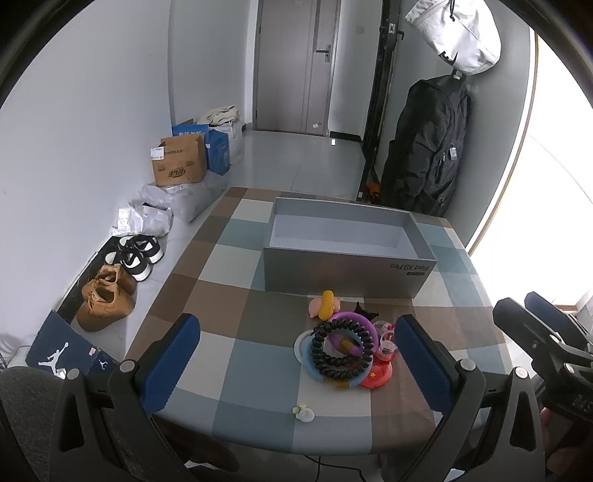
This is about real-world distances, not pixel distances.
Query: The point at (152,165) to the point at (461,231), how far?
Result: 135.4 centimetres
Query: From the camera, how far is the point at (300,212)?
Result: 28.6 centimetres
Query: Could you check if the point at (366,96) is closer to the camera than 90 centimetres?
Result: no
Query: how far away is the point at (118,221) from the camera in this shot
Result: 79.5 centimetres
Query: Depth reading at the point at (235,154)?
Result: 148.4 centimetres
